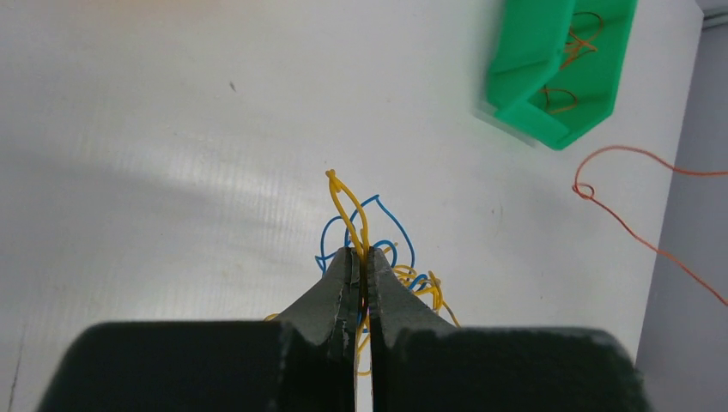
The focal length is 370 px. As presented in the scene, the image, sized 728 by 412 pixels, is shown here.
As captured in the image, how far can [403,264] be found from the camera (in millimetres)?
355

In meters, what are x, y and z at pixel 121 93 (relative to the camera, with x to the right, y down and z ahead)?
(-0.149, -0.069, 0.221)

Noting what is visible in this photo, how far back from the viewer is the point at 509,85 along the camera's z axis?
0.363 meters

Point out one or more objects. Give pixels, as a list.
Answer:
- orange wire (633, 233)

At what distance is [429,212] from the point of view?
36.7cm

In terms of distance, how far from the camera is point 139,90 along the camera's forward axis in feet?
0.739

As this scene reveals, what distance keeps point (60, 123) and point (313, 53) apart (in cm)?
16.7

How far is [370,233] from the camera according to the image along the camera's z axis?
0.331 m

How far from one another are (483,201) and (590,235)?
24.5cm

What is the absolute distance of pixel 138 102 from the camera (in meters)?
0.226

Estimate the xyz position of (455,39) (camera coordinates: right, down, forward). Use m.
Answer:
(0.083, -0.165, 0.359)

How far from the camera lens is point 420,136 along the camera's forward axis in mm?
350

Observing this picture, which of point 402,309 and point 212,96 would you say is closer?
point 402,309

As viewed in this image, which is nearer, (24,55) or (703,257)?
(24,55)

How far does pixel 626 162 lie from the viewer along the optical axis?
1.897 feet

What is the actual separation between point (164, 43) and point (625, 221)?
66.8 centimetres

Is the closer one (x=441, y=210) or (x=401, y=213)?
(x=401, y=213)

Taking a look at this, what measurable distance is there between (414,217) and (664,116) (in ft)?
1.866
